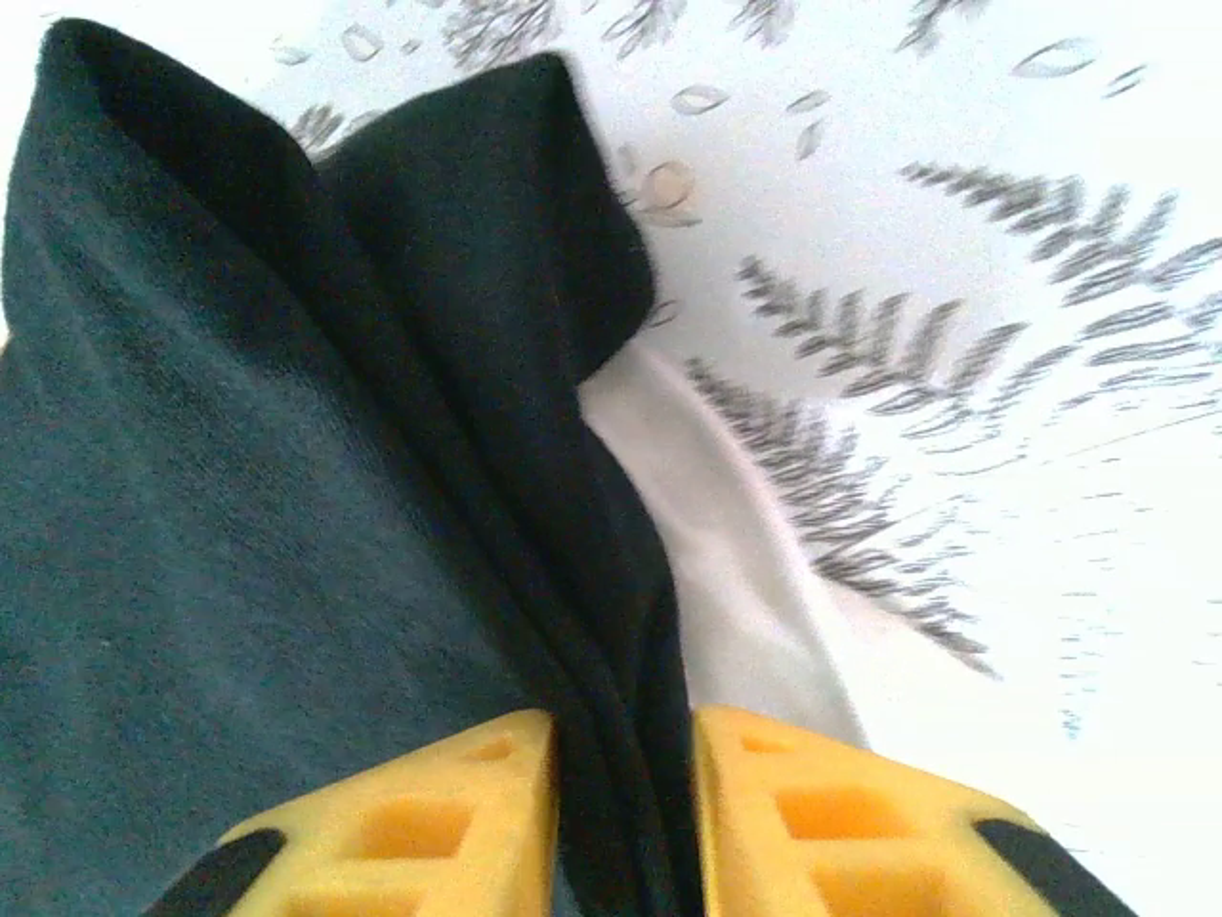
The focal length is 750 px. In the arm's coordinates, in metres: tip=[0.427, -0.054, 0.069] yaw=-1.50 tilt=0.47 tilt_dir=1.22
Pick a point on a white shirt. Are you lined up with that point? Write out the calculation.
White shirt: at (736, 574)
Going straight down, the gripper lands at: (626, 742)
Gap right in the image ~ -0.002 m
Gap up in the image ~ 0.000 m
Image right, in the arm's axes = (cos(yaw), sin(yaw)) = (cos(-1.50), sin(-1.50)) = (0.071, -0.997)
Image up, in the arm's axes = (-sin(yaw), cos(yaw)) = (0.997, 0.071)
Move = gap right * image right + gap up * image up = -0.002 * (0.071, -0.997) + 0.000 * (0.997, 0.071) = (0.000, 0.002) m
New position = tip + move = (0.427, -0.054) + (0.000, 0.002) = (0.427, -0.052) m
Distance to move = sqrt(0.000**2 + 0.002**2) = 0.002 m
Lined up (within 0.02 m)? 0.002 < 0.02, so yes
